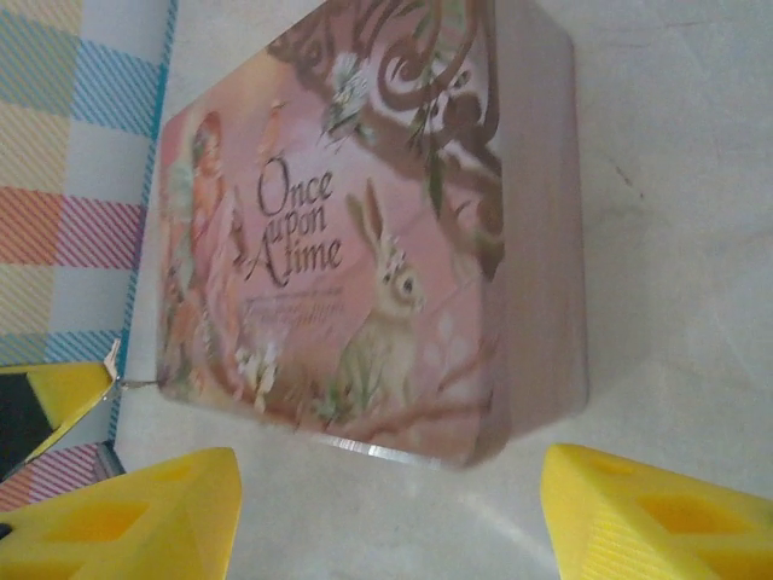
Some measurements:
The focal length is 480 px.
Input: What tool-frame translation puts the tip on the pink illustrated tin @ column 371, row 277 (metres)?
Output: Left: 0.005 meters / up: 0.001 meters / forward: 0.088 meters
